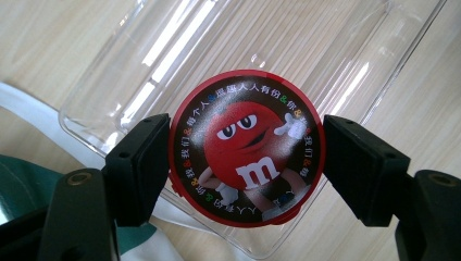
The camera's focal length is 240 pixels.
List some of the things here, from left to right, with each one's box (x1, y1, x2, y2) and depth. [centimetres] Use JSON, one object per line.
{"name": "green and white bag", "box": [0, 156, 183, 260], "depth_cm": 15.3}
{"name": "clear plastic tray", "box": [60, 0, 445, 259], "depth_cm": 22.9}

